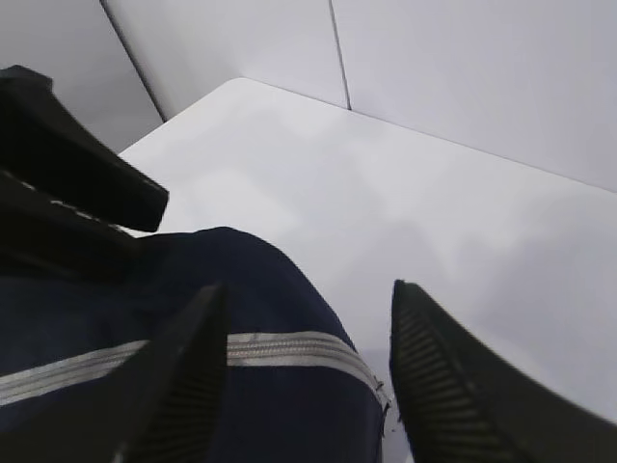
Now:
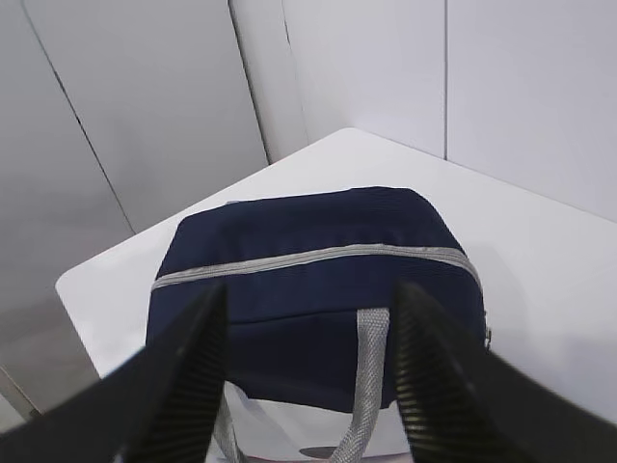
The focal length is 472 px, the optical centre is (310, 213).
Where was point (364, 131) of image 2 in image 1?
[256, 82]
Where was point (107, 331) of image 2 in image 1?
out of view
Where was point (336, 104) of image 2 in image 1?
[220, 51]
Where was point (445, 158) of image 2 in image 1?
[349, 108]
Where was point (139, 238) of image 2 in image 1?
out of view
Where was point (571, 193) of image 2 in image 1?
[493, 138]
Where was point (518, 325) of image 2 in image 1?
hidden
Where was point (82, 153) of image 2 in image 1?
out of view
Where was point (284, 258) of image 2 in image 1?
[12, 385]
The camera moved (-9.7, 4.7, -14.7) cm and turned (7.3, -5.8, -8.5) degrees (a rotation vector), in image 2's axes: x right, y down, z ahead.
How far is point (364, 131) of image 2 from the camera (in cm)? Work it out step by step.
Same point in image 1: (256, 82)
Lens distortion: small
With the camera's turn undone = (256, 82) rotated by (-7.3, 5.8, 8.5) degrees = (320, 142)
Parallax in x = 320 - 364 = -44 px
Pixels from centre = 320 - 310 = 10 px
Depth = (focal length * move right - pixels from centre * move ahead) / parallax = (472 * (-9.7) - 10 * (-14.7)) / (-44) = (-4578.4 - (-147)) / (-44) = -4431.4 / (-44) = 100.7 cm
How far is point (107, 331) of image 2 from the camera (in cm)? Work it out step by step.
Same point in image 1: out of view, so can't triangulate
Depth by eye ≈ 61.7 cm
